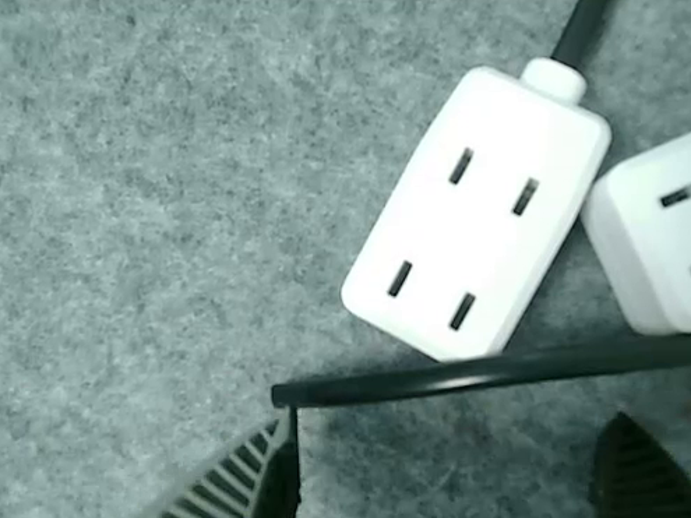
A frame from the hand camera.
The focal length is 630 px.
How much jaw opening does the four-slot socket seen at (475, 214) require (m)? 0.030 metres
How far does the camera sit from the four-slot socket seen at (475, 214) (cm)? 10.6 centimetres
